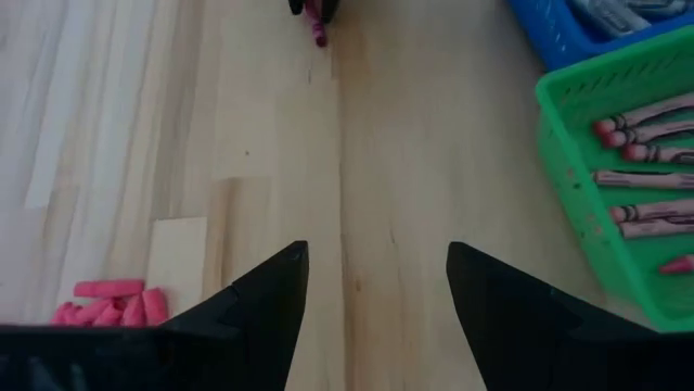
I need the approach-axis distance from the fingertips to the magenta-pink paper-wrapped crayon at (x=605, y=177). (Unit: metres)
0.085 metres
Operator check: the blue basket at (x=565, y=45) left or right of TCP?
right
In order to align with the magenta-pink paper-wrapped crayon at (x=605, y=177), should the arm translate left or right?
right
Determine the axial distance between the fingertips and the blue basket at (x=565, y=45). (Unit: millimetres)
88 millimetres
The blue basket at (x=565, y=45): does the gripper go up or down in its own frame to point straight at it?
up
